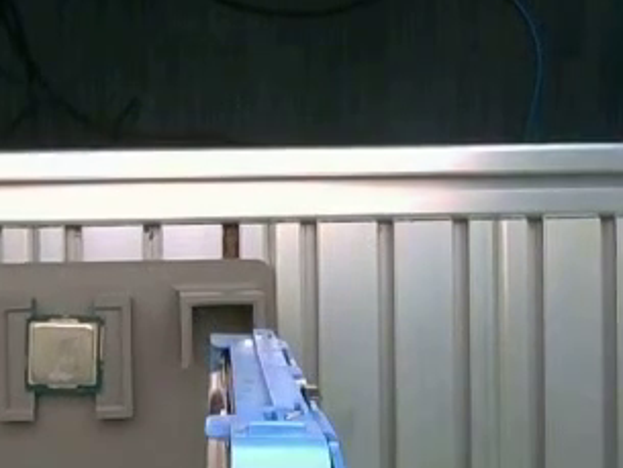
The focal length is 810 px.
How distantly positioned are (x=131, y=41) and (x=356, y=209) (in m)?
0.87

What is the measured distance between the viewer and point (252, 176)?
1.345 feet

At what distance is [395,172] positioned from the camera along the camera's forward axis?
0.42 meters

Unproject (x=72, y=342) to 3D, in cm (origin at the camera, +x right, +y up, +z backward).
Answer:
(-11.4, -5.2, -37.5)

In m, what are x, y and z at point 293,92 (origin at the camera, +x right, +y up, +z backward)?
(-0.030, 0.215, -1.238)

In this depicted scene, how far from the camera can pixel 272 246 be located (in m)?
0.41

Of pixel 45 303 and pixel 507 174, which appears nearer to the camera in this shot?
pixel 45 303

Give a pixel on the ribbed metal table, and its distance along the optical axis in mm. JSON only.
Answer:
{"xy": [589, 411], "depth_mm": 442}

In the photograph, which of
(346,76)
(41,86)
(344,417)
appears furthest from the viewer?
(346,76)

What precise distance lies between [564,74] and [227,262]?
41.26 inches

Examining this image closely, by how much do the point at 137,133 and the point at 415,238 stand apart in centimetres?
84.7

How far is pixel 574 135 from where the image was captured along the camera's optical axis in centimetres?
132.2

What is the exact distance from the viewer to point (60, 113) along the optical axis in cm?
117.7

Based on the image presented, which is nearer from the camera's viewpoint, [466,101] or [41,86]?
[41,86]

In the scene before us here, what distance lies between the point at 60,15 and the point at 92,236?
2.909ft

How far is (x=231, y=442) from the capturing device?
0.494 feet

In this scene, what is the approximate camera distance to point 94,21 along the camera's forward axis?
3.882 ft

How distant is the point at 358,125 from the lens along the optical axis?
125.7 centimetres
